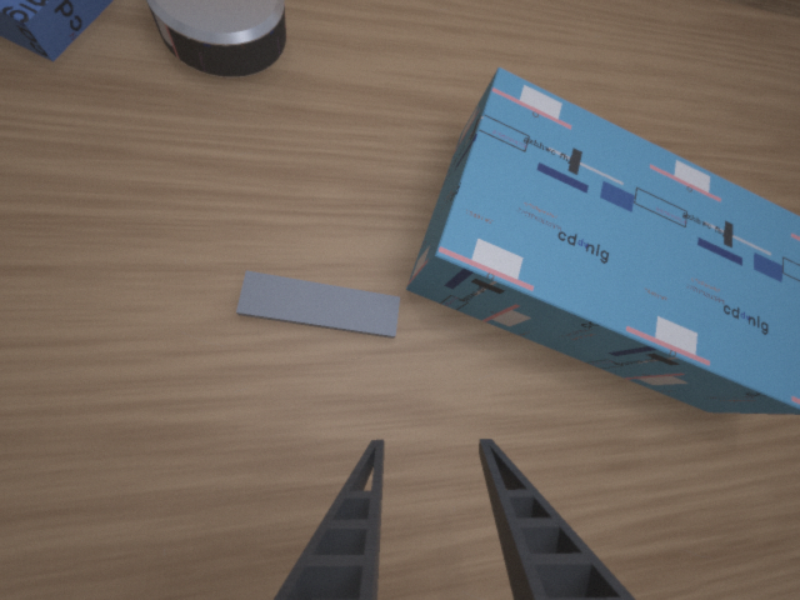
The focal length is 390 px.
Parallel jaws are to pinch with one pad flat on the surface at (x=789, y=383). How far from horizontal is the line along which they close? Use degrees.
90°.
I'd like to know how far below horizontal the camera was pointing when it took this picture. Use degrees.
70°.
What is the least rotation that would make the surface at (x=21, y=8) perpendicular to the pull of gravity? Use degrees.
0°.
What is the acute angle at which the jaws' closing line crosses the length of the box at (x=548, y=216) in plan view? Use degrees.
20°.
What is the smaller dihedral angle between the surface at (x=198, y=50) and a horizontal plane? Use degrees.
90°.
